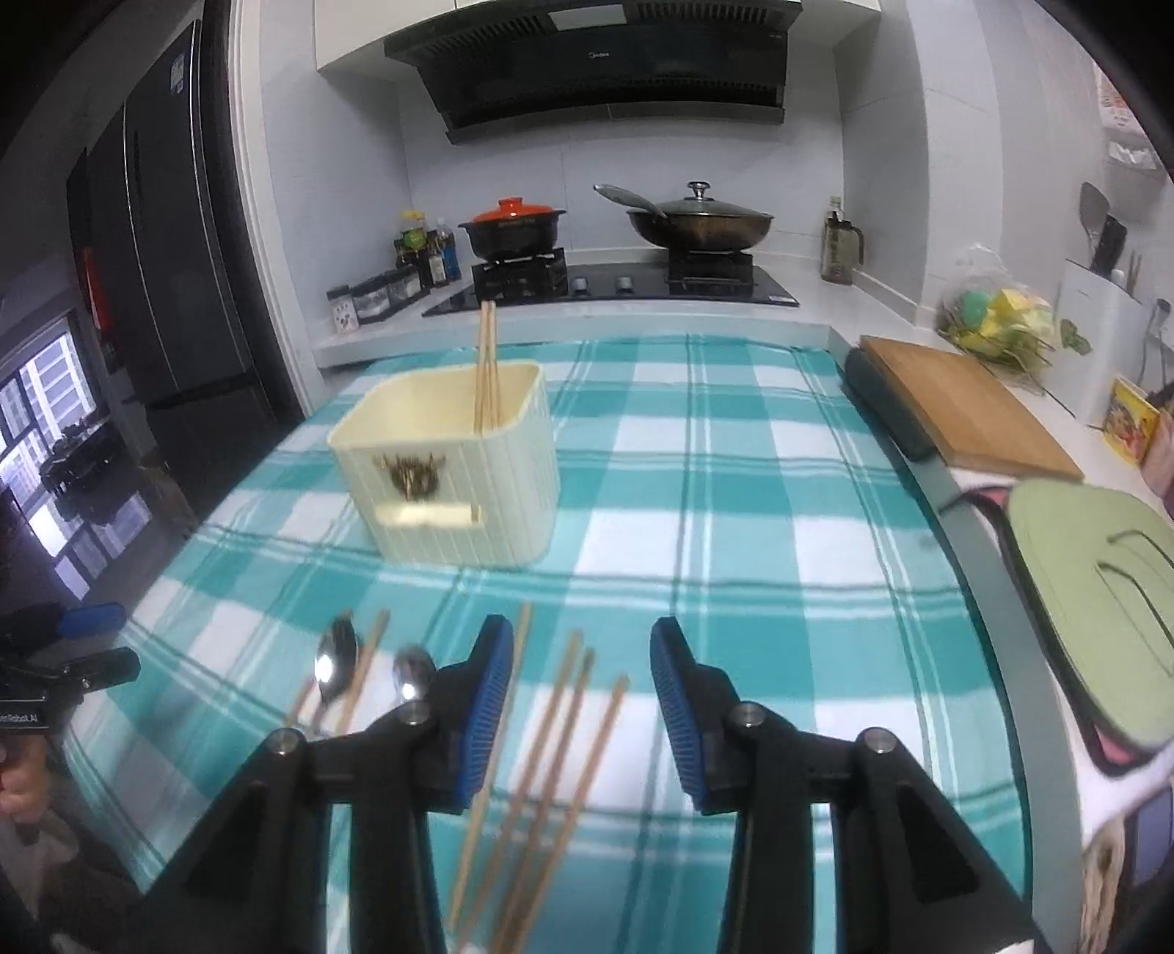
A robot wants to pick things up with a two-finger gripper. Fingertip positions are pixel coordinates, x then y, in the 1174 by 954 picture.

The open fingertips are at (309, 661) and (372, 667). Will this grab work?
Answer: Yes

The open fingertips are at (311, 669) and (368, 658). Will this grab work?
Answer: Yes

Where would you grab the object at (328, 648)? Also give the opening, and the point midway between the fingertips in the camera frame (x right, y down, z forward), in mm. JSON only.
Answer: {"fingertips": [[312, 658], [371, 665]], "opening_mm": 56, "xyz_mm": [-176, 114, 285]}

